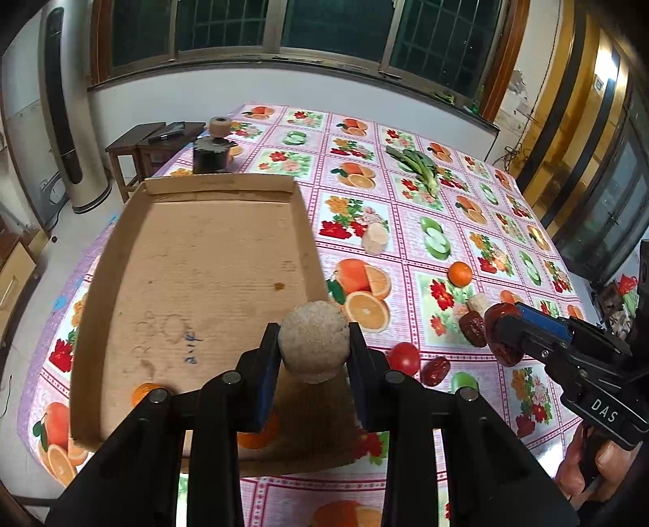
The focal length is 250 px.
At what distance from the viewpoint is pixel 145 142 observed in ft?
3.31

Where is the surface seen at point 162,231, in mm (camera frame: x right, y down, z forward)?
(-176, -40, 254)

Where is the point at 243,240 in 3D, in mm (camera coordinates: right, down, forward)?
(-76, -28, 268)

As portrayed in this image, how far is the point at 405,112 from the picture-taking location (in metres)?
1.12

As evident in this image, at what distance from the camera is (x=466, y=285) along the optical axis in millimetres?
273

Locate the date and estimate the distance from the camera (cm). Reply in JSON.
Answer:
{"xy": [493, 343], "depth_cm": 12.9}

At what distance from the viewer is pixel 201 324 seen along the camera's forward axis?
197 millimetres

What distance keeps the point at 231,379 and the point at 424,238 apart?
12.85 inches

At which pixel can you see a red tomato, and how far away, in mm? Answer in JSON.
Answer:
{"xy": [404, 358], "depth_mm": 188}

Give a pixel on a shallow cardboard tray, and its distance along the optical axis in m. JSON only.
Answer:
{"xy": [194, 259], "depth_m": 0.239}

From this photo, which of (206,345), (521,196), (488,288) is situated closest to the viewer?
(206,345)

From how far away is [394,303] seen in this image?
25.3 centimetres

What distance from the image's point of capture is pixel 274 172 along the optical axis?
0.38 metres

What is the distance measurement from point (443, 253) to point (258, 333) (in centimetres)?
27.1

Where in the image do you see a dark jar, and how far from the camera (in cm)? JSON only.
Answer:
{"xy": [211, 156], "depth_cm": 30.8}

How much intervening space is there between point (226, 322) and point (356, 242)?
0.18 m

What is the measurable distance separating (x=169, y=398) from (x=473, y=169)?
30.29 inches

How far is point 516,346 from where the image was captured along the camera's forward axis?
0.358 feet

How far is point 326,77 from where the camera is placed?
1034 mm

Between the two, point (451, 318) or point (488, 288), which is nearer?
point (451, 318)

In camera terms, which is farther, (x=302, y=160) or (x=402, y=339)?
(x=302, y=160)
